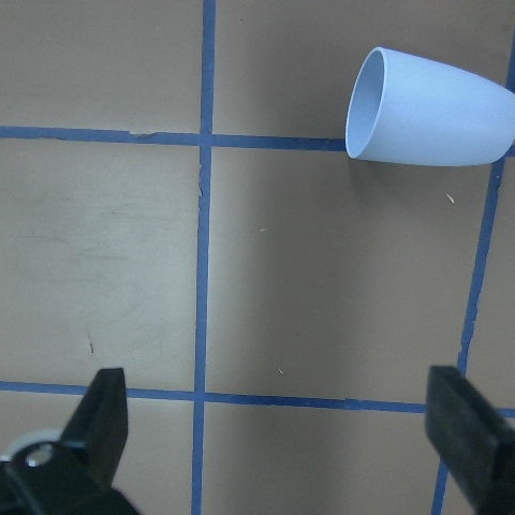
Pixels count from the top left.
Query: Robot, how far up or down in your own frame do you need to shift to line up with the cup, in centimeters?
Result: 9.5 centimetres up.
Query: Say whether the arm needs to shift left or right to align with the cup.
Result: Right.
Query: how far in front of the tool tip is the cup, along the approach
(Unit: centimeters)
Result: 19.7 centimetres.
